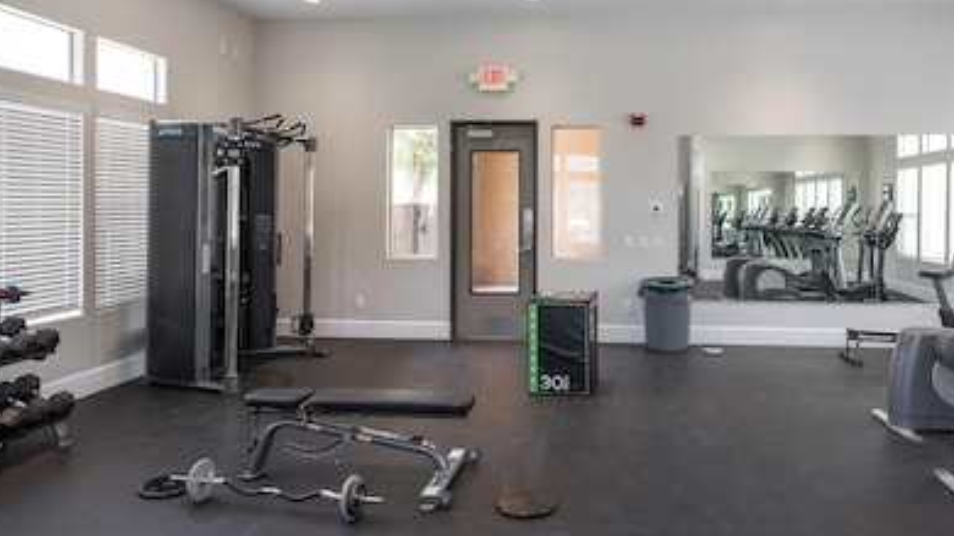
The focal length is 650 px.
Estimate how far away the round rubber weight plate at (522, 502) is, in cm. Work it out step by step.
Opposite edges: (495, 504), (556, 504)
Real size ≈ 28.5 cm
Apparent size = 556 − 495 = 61 px
Depth = focal length × real size / apparent size = 650 × 28.5 / 61 = 303.7 cm
